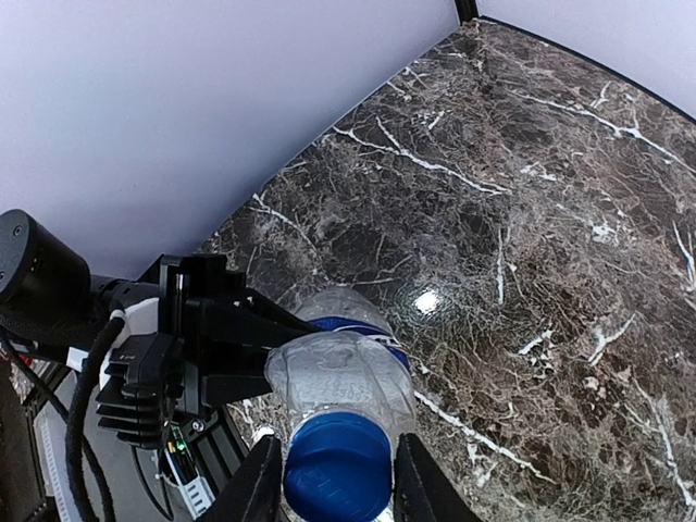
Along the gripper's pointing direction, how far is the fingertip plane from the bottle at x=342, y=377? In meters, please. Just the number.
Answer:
0.038
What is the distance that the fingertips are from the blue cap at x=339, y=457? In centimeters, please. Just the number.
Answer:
0.9
